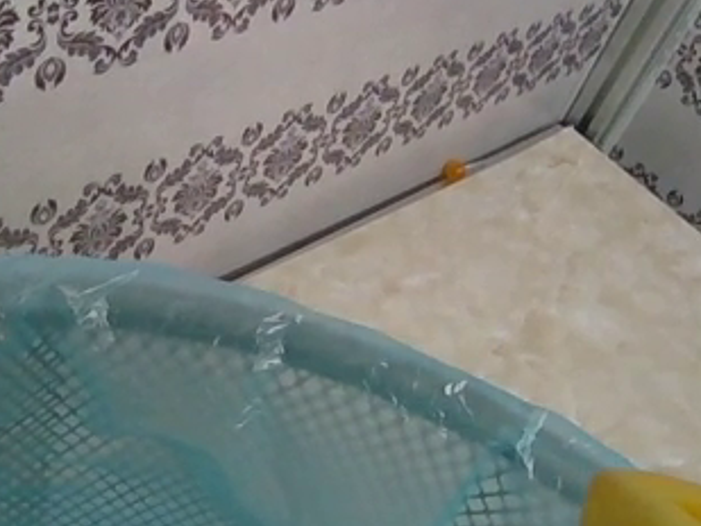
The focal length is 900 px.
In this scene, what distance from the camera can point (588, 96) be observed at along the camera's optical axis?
2.393 feet

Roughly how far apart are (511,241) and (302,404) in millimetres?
465

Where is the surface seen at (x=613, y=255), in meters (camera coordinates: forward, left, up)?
(0.620, -0.174, 0.007)

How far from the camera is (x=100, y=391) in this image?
0.152 m

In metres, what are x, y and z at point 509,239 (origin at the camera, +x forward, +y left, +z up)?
(0.602, -0.103, 0.017)

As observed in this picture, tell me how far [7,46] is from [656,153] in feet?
1.853

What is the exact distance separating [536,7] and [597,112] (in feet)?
0.602

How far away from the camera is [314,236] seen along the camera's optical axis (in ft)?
1.910

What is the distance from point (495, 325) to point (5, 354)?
43.1 centimetres

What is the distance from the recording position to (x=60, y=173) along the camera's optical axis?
37.0 centimetres

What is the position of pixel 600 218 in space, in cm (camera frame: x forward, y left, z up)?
(64.2, -17.1, 3.2)

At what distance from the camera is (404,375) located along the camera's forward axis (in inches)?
5.74

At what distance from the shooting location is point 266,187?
501 millimetres

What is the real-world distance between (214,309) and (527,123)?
592mm

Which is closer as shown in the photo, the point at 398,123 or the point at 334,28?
the point at 334,28

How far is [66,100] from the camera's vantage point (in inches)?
13.50

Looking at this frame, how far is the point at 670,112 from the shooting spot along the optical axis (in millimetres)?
713

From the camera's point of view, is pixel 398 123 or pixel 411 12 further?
pixel 398 123

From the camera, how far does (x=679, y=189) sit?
28.86 inches

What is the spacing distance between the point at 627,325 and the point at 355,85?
0.235 metres

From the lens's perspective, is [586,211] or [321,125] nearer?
[321,125]

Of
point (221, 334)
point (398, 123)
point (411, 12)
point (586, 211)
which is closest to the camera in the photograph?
point (221, 334)

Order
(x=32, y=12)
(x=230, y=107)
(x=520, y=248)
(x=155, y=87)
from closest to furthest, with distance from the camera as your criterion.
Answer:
(x=32, y=12) → (x=155, y=87) → (x=230, y=107) → (x=520, y=248)
